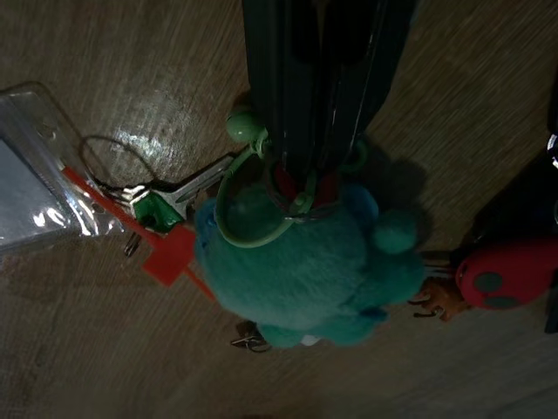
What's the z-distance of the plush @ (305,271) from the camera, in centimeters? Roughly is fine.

Around 13 cm.

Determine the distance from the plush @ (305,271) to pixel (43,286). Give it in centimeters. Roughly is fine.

Close to 19 cm.

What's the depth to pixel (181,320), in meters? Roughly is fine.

Depth: 0.24 m.

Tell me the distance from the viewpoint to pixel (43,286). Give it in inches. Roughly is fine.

Estimated at 9 in.

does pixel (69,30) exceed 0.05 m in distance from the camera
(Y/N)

Y

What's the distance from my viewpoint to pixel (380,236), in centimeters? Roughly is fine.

14 cm, roughly.

